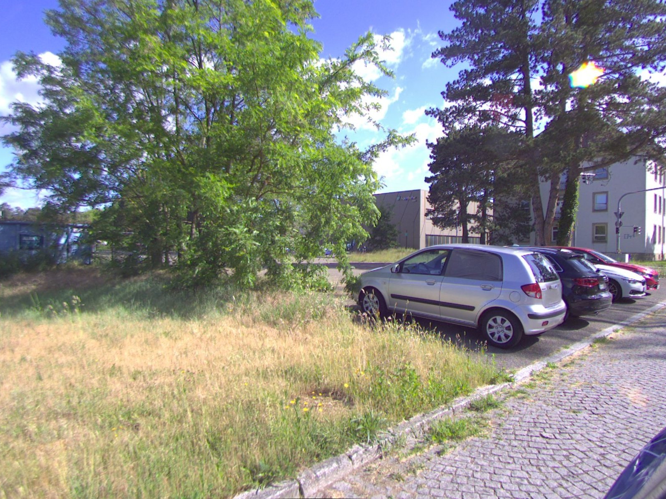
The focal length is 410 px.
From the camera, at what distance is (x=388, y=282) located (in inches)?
302

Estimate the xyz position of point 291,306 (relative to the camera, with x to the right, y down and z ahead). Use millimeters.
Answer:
(-738, 987, 7409)

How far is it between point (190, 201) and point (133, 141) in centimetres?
193

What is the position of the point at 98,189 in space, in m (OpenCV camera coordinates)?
(-6.46, -1.59, 11.20)

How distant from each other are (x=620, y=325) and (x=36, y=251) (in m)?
15.0

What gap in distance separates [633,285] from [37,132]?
1666 centimetres

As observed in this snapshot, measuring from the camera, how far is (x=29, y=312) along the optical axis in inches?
248

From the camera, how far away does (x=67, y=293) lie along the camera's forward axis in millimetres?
8113

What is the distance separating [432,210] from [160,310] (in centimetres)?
5270

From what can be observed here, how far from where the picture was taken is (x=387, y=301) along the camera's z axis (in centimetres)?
771

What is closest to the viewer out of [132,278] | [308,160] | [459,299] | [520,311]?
[520,311]

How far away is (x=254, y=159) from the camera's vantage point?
9.45m

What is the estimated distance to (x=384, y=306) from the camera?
7794 millimetres

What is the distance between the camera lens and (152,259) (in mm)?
11255

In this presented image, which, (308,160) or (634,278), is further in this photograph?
(634,278)

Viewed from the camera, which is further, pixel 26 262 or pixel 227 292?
pixel 26 262

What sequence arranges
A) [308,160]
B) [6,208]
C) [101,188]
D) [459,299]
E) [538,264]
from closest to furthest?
[459,299]
[538,264]
[308,160]
[101,188]
[6,208]

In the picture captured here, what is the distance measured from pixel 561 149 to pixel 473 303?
18.4 meters

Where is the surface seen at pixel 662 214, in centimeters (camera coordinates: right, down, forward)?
(3877, -397, 4957)

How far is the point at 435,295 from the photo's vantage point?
6.98 m

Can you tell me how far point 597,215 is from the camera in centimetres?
4807

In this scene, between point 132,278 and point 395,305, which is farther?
point 132,278

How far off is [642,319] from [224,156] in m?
9.60
